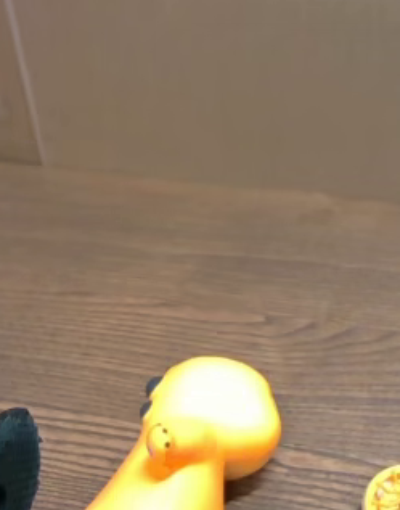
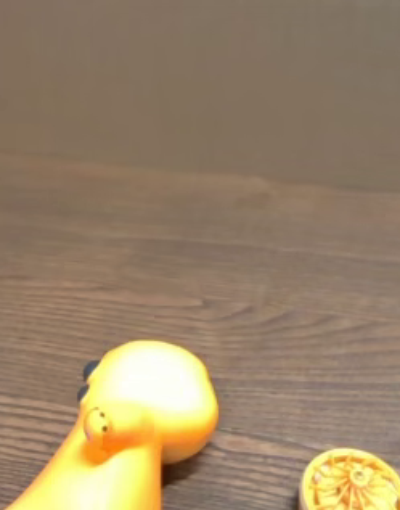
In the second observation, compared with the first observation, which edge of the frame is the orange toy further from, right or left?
right
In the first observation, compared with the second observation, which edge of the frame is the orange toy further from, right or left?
left
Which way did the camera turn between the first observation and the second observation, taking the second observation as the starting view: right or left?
left
